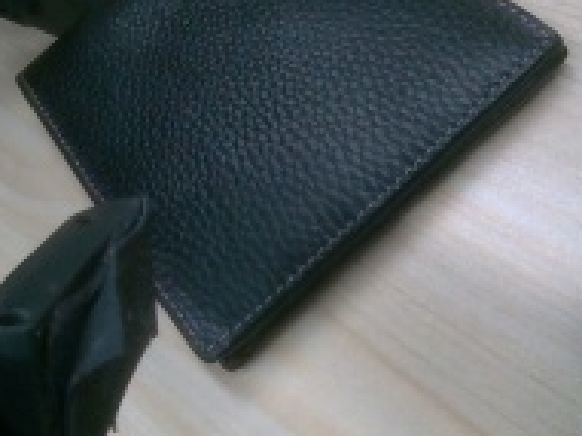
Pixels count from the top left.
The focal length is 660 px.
Give me the depth of the spot at pixel (482, 428). A rough figure will do. Spell it out.
Answer:
five inches
More than 10 inches between the camera and the spot at pixel (391, 388)? True or false?
Answer:
false
What's the z-distance of the spot at pixel (504, 65) from the camera? A rough figure will do. Spell it out.
Answer:
five inches
